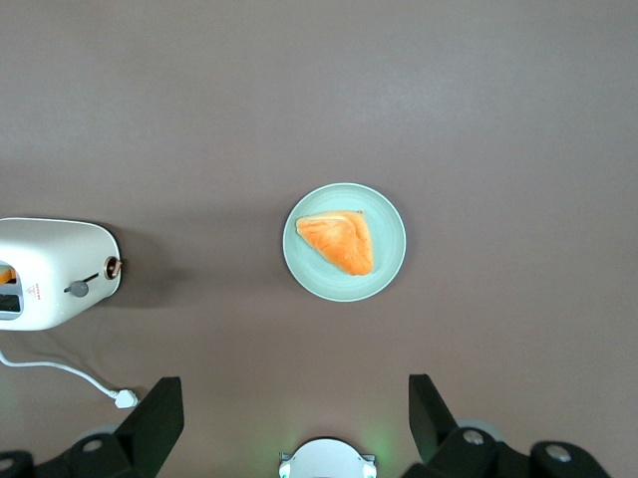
From point x=438, y=300 to the toaster button @ x=77, y=288 it is 22.0 inches.
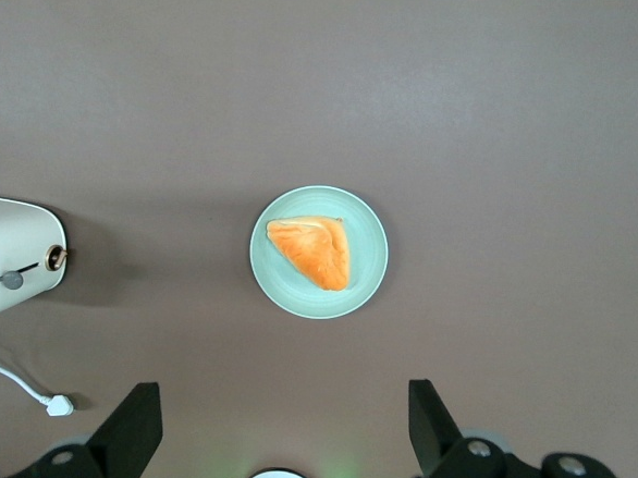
From point x=403, y=72 to the toaster @ x=0, y=248 it is 22.4 inches.
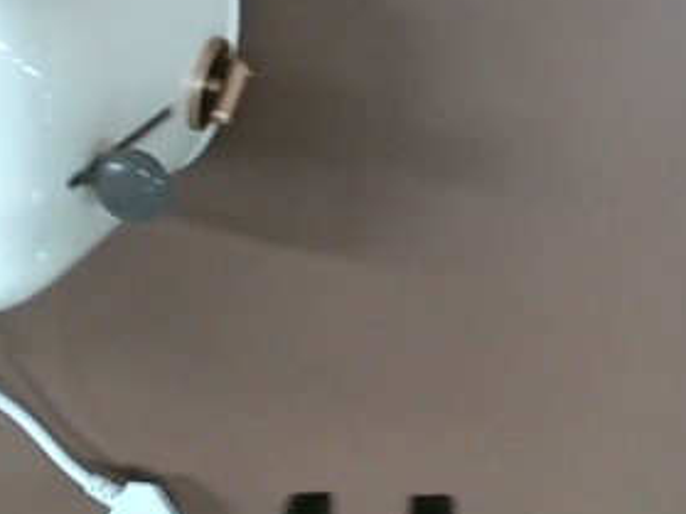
From the toaster button @ x=220, y=82 to the dark grey round knob @ x=134, y=183 it is 3.9 inches.
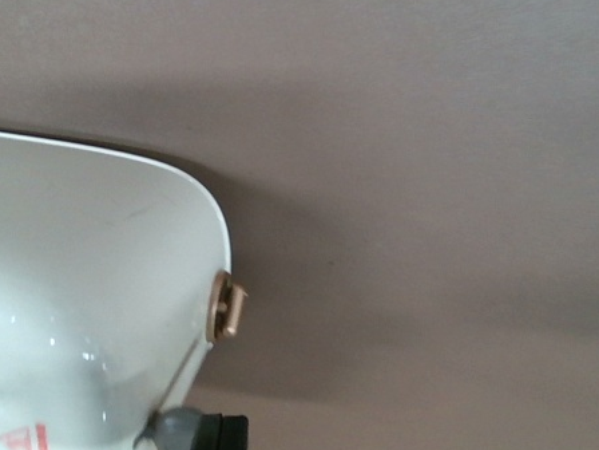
From point x=282, y=194 to the toaster button @ x=177, y=431 it is 5.9 inches.
